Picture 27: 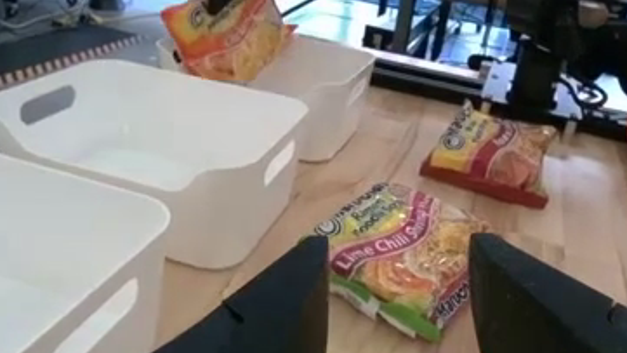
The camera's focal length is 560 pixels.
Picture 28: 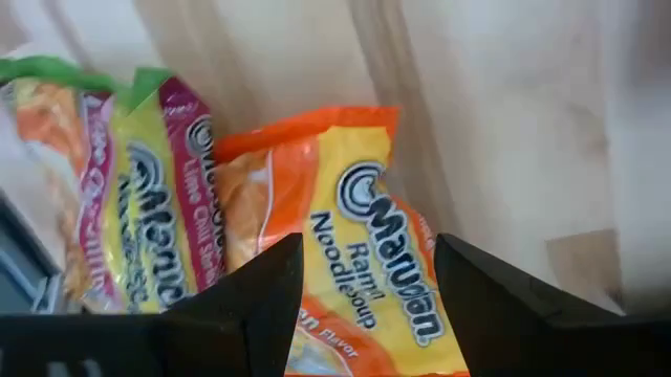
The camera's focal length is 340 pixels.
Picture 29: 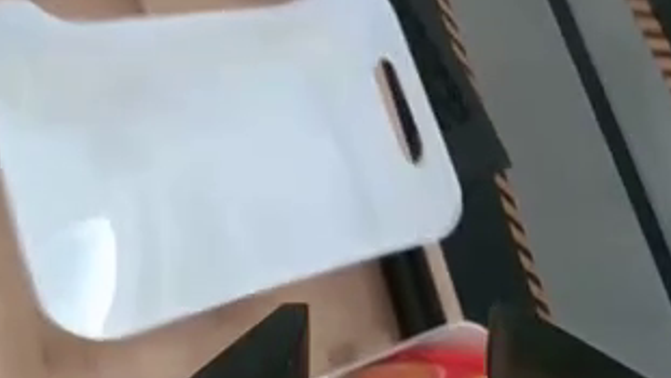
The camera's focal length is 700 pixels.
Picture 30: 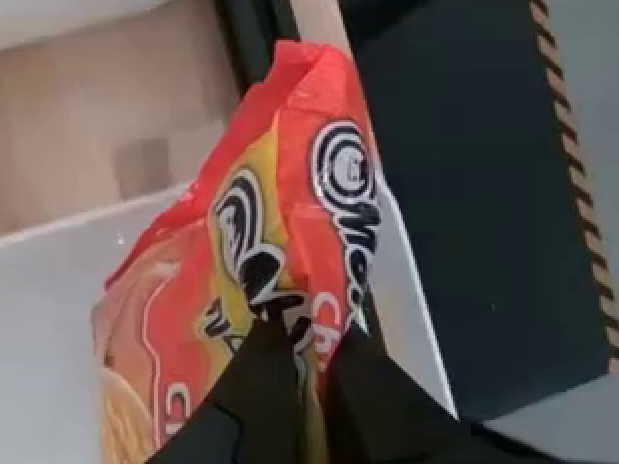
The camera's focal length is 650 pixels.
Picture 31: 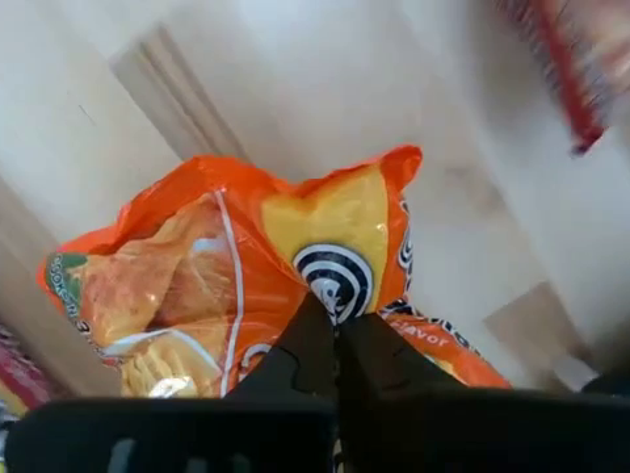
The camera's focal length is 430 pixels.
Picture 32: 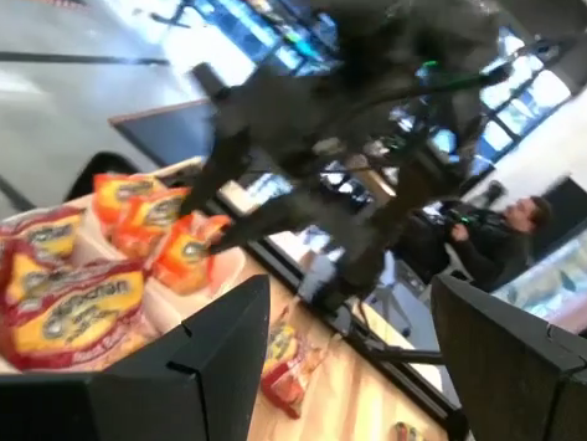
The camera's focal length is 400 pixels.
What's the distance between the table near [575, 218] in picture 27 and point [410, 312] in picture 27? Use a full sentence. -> The table near [575, 218] in picture 27 and point [410, 312] in picture 27 are 24.7 centimetres apart.
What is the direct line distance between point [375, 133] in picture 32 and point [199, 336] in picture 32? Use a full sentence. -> In the real scene, point [375, 133] in picture 32 and point [199, 336] in picture 32 are separated by 26.2 centimetres, point to point.
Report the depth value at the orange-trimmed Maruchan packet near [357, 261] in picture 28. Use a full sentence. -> From the lens, the orange-trimmed Maruchan packet near [357, 261] in picture 28 is about 13.4 centimetres away.
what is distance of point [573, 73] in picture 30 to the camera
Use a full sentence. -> The distance between the lens and point [573, 73] in picture 30 is 134.0 centimetres.
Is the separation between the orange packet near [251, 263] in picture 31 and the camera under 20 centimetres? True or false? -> true
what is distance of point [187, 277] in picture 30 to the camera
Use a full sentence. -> The photo places point [187, 277] in picture 30 at a depth of 11.8 centimetres.
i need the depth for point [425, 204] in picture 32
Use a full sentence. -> In camera coordinates, point [425, 204] in picture 32 has a depth of 54.9 centimetres.
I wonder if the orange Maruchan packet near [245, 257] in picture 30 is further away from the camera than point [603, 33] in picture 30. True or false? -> false
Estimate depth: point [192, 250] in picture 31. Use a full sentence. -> The distance from the camera to point [192, 250] in picture 31 is 10.6 centimetres.
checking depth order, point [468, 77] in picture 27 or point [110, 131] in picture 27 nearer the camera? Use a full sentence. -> Between point [468, 77] in picture 27 and point [110, 131] in picture 27, the one more in the foreground is point [110, 131] in picture 27.
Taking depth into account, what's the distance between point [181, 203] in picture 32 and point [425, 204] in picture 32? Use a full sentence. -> Point [181, 203] in picture 32 and point [425, 204] in picture 32 are 35.8 centimetres apart.
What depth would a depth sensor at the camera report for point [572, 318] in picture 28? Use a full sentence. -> Point [572, 318] in picture 28 appears at a camera distance of 5.7 centimetres.
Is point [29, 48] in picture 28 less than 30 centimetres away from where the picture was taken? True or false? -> true
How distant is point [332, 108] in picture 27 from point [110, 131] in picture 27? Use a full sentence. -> As the crow flies, point [110, 131] in picture 27 to point [332, 108] in picture 27 is 19.5 centimetres.
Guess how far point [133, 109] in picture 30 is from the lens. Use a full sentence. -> The z-distance from the camera to point [133, 109] in picture 30 is 21.4 centimetres.
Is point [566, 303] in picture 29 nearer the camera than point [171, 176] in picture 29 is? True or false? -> false
